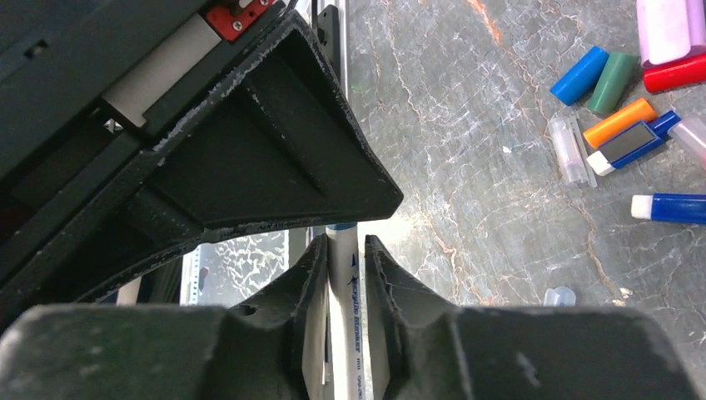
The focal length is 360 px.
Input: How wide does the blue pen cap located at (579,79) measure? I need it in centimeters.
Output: About 1.5 cm, judging by the image.
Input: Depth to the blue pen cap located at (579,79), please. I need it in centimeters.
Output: 19.9 cm.
